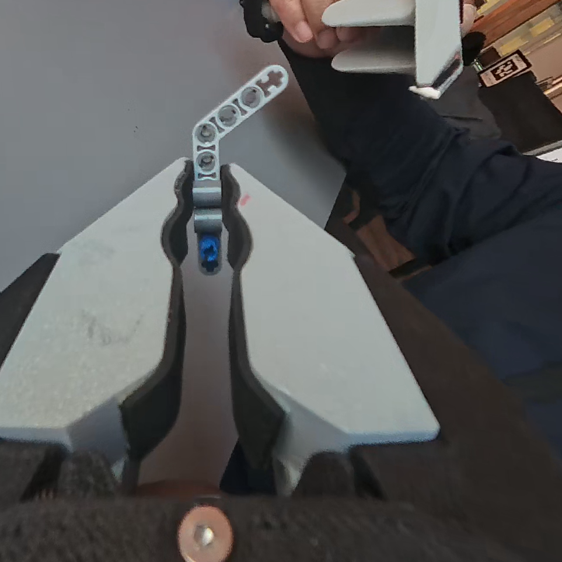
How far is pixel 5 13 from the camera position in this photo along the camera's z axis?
0.554ft

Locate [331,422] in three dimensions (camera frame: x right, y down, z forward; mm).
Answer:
(6, 19, 71)

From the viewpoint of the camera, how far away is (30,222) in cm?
14.7

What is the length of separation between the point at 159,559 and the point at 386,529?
0.96 inches

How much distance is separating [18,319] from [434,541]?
66 millimetres

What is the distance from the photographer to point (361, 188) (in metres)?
0.465

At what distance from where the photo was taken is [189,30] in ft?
0.991

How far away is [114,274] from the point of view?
8.7 centimetres

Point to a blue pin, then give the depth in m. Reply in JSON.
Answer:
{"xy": [208, 251], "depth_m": 0.137}

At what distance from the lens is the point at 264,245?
0.098m

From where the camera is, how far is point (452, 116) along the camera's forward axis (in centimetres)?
110.4

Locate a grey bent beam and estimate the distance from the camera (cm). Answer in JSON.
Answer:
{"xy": [231, 119], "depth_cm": 12.8}

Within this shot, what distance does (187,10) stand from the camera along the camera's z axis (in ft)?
1.026

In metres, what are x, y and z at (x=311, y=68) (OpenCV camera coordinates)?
(0.023, -0.164, 0.346)
